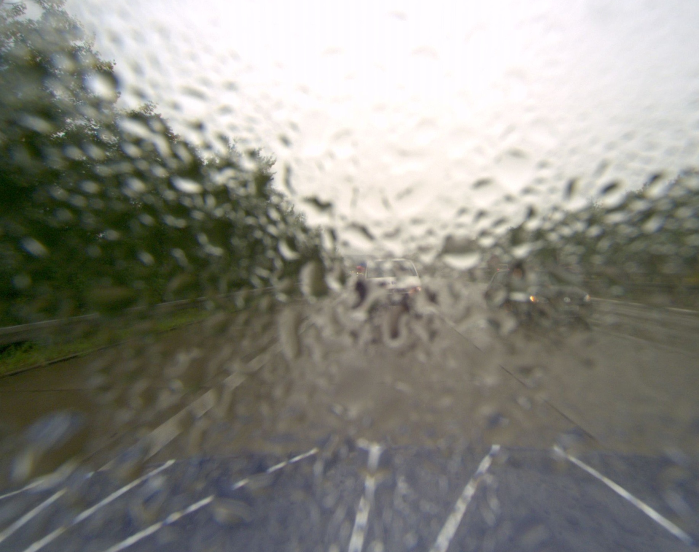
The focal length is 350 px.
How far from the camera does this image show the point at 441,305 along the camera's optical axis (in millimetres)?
14691

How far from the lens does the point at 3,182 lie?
10.00 m

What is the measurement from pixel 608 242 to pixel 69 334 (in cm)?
6547

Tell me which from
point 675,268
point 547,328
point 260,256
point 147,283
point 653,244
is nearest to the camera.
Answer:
point 547,328

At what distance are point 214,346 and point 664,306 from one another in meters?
14.8

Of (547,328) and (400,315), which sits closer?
(547,328)

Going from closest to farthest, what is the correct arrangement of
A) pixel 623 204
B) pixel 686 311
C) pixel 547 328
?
pixel 547 328 → pixel 686 311 → pixel 623 204

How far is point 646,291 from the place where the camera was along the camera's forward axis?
12.8 m

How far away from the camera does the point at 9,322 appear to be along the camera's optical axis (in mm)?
10271

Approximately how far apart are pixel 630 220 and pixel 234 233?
182 feet

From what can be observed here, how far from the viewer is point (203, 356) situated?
742 centimetres

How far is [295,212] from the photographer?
46660 mm

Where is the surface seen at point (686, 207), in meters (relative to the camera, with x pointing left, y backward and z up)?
(-42.02, -39.33, 8.53)

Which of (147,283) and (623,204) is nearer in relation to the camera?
(147,283)

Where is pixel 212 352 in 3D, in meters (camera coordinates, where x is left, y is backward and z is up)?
(2.87, -7.70, -1.63)

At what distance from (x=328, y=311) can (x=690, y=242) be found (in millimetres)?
44516

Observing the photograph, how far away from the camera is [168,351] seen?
796 cm

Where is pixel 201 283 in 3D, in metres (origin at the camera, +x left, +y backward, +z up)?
(7.96, -19.80, -0.41)

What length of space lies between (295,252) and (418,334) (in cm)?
3278

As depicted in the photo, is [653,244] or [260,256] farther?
[653,244]

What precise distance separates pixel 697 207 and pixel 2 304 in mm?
57229

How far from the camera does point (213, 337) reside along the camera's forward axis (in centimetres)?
936

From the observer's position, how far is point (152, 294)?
16.1m
